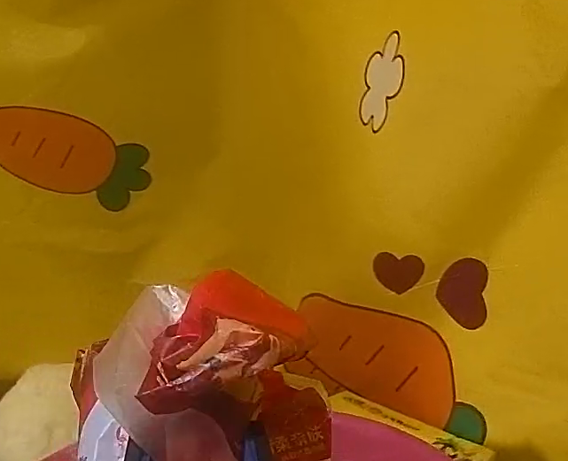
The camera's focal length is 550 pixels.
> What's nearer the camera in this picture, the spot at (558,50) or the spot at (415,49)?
The spot at (558,50).
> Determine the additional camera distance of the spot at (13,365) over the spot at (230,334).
0.340 m.
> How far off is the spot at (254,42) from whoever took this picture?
0.480 m.
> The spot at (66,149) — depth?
0.469 m.
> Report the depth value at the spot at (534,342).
0.327 m.
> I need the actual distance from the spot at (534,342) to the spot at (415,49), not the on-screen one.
0.204 m.
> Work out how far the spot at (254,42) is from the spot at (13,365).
0.372 m.
